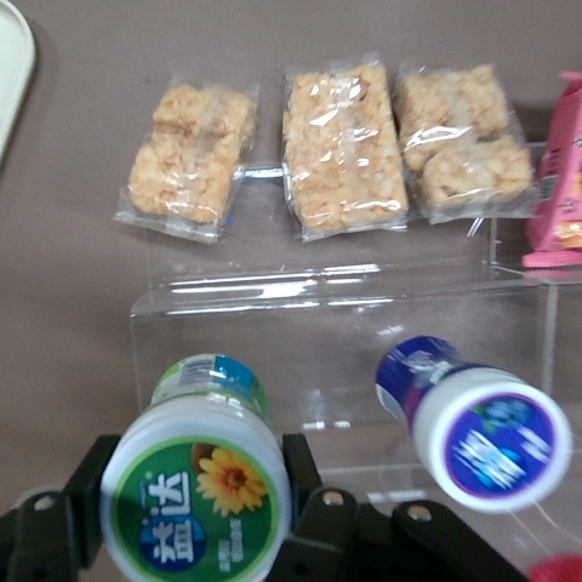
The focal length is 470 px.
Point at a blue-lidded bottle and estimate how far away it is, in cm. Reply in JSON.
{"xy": [490, 438], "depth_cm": 18.1}
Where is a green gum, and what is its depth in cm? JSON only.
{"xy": [197, 491], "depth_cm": 12.5}
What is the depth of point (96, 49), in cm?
32.3
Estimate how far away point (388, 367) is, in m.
0.250
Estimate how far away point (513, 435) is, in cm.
18.0
